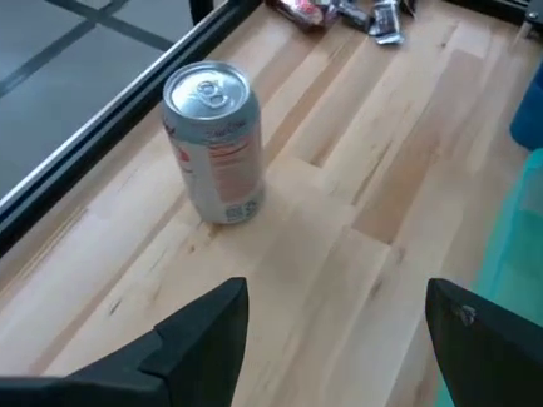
**Question:** how wide is the can, more than 0.15m? (Y/N)
**Answer:** N

**Question:** I'm curious how long the can is. Measure in m.
**Answer:** 0.126

**Question:** i need the depth for the can
Measure in m.
**Answer:** 0.253

